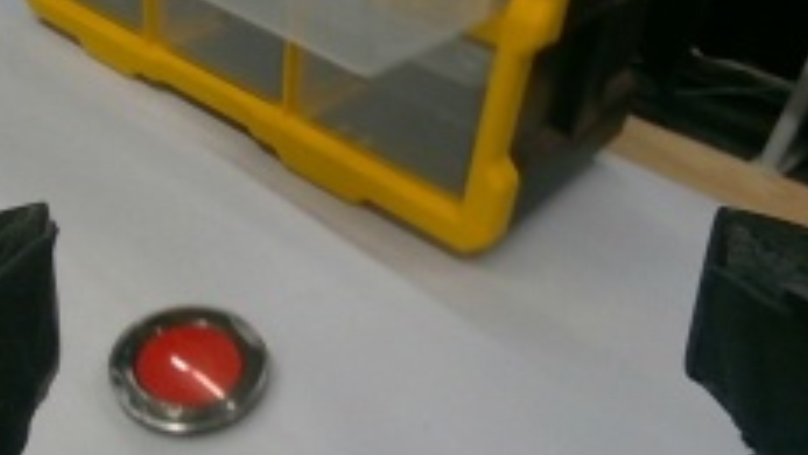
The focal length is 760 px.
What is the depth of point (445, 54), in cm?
32.3
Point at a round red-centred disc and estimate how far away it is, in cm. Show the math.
Location: (187, 369)
Edge pixels: (134, 365), (243, 365)
Apparent span = 243 − 134 = 109 px
Physical span ≈ 4.1 cm
Depth = focal length × physical span / apparent span = 760 × 4.1 / 109 = 28.6 cm
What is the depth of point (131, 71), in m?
0.496
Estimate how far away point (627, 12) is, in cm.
36.5
